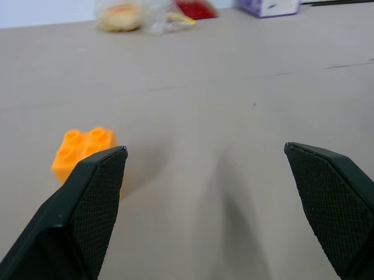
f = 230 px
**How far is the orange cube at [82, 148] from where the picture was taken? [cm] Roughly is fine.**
15

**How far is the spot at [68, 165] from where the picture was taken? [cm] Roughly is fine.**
14

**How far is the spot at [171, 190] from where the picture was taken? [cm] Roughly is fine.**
16

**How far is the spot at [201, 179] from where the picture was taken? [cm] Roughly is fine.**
17

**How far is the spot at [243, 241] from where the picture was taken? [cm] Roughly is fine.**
13

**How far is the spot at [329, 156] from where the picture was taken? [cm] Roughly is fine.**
8

